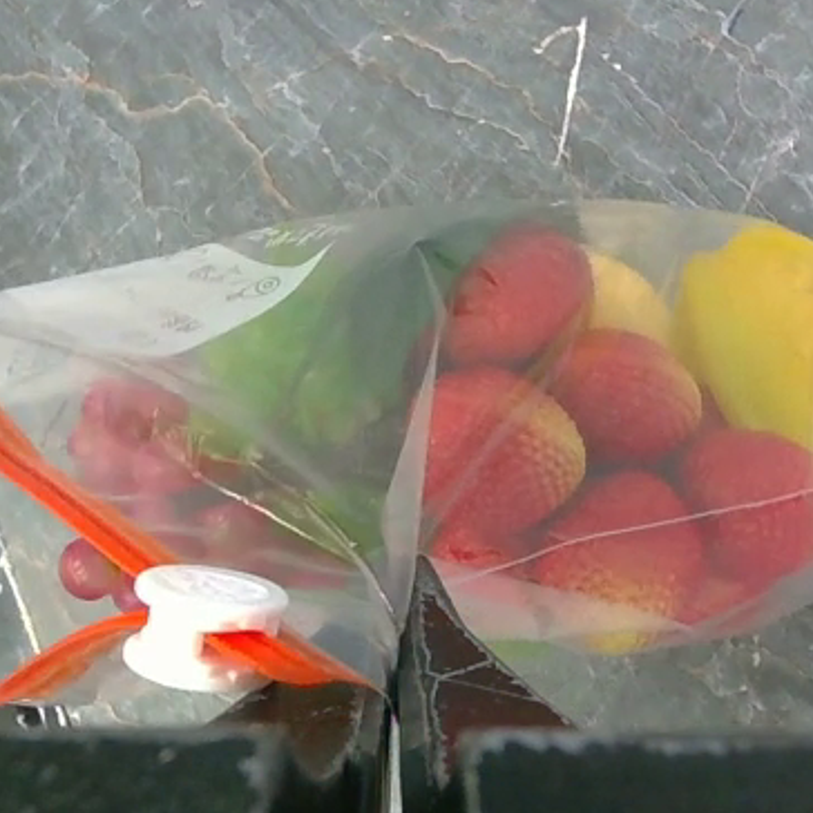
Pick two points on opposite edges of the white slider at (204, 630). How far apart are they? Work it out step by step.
True span ≈ 1.3 cm
Opposite edges: (194, 690), (216, 567)
Span in pixels = √((216 - 194)² + (690 - 567)²) = 125 px
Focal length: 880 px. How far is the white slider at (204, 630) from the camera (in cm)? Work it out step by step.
Distance = focal length · true span / span in pixels = 880 · 1.3 / 125 = 9.2 cm
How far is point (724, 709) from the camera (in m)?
0.31
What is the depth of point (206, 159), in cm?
39.8
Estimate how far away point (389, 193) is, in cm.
37.5
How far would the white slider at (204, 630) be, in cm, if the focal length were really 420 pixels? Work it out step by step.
Distance = focal length · true span / span in pixels = 420 · 1.3 / 125 = 4.4 cm
